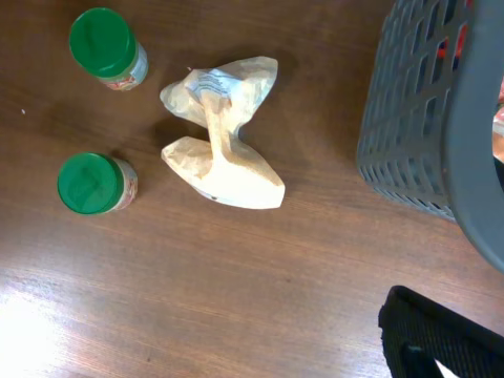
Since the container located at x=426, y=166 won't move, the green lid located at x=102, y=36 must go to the right in the image to meet it.
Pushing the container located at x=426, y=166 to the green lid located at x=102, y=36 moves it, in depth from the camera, farther
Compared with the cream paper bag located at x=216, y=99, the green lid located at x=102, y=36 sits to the left in the photo.
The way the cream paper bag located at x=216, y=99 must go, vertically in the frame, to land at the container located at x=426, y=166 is down.
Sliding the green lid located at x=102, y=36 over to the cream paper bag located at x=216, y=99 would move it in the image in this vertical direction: down.
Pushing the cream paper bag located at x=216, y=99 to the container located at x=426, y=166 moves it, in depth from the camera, closer
